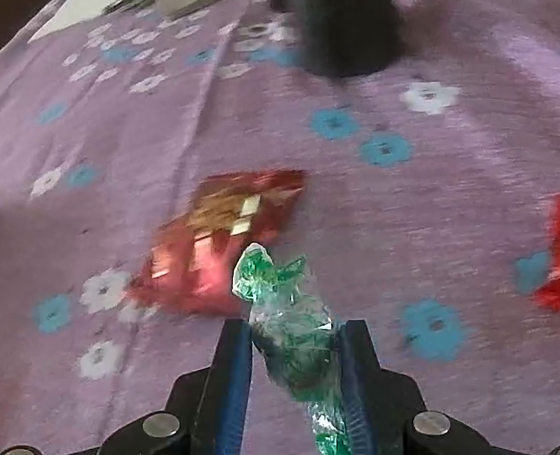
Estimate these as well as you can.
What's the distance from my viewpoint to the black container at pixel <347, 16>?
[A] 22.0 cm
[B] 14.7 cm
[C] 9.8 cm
A
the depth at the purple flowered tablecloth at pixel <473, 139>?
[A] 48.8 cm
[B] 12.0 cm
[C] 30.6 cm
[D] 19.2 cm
D
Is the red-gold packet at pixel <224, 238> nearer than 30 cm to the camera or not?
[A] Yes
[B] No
A
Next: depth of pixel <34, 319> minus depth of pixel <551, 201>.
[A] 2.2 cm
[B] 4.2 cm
B
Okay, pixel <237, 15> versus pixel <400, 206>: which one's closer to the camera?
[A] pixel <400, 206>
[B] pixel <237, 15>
A
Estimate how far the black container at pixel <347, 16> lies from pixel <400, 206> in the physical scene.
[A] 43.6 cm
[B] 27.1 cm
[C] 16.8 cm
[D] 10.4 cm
D
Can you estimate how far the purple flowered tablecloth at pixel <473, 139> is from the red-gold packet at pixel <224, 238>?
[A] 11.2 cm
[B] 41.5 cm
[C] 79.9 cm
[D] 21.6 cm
A
